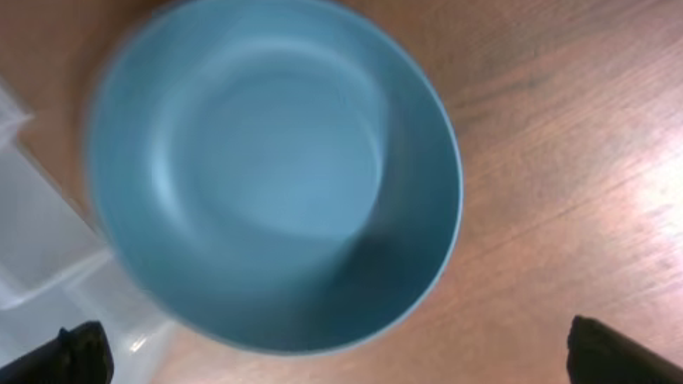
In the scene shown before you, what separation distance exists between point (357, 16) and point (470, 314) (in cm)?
19.9

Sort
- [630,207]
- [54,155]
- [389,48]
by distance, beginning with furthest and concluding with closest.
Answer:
1. [54,155]
2. [630,207]
3. [389,48]

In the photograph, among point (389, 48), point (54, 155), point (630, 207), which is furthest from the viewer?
point (54, 155)

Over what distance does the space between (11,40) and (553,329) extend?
39.3cm

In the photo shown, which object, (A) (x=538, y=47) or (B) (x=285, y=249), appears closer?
(A) (x=538, y=47)

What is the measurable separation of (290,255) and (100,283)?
0.153m

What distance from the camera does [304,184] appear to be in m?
0.285

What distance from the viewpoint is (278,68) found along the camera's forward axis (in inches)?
10.11

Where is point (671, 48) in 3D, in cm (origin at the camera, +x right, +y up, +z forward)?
(16.8, 7.3, 23.3)

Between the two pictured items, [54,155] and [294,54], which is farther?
[54,155]

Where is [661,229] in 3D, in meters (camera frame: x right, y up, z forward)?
(0.184, -0.022, 0.266)

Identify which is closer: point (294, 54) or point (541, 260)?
point (294, 54)

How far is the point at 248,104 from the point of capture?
0.269 metres

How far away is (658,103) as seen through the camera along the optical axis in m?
0.243

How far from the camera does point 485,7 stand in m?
0.237

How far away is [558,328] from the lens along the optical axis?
29.7 cm

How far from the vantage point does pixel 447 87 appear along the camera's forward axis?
0.254 metres

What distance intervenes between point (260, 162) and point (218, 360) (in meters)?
0.165

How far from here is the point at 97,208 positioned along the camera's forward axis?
251 mm

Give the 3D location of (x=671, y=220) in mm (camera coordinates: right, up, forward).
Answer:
(187, -16, 264)

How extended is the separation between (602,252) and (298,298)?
18.6 cm

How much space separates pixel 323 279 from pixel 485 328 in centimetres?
11.2

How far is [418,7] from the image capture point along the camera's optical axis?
0.241 metres
